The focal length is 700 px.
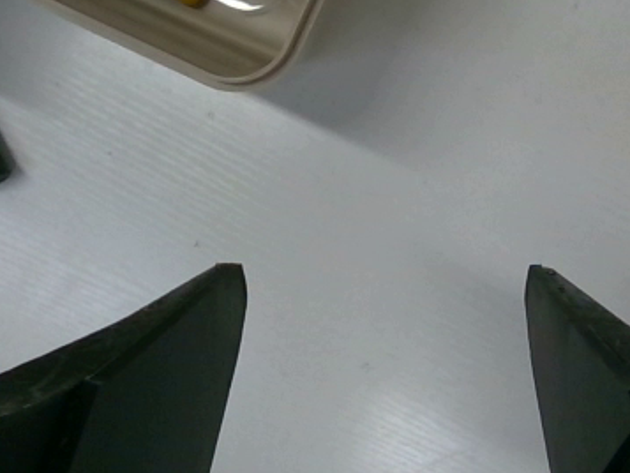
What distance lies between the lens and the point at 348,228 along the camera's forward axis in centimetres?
33.3

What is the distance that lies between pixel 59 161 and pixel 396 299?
0.573ft

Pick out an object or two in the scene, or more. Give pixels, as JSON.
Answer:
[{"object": "beige toolbox", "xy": [242, 48]}]

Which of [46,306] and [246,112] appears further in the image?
[46,306]

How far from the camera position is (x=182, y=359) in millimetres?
116

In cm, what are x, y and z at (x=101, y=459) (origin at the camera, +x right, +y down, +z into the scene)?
(-2.5, 2.7, 8.9)

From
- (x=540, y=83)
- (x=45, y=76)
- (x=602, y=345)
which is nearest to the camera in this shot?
(x=602, y=345)

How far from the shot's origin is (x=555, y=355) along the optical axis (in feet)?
0.381

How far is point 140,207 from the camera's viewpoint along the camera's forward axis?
0.346 m

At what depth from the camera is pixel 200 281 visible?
13.7 centimetres

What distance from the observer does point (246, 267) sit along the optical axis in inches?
13.50

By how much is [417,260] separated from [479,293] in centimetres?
3.4

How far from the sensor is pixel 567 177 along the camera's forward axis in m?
0.314

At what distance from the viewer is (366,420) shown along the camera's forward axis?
1.136 ft

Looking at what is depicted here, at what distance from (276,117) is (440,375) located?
0.482 ft

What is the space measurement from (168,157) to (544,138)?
17.8cm

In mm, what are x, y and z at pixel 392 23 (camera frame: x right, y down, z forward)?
(36, -99, 315)

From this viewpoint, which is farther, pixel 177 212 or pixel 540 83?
pixel 177 212
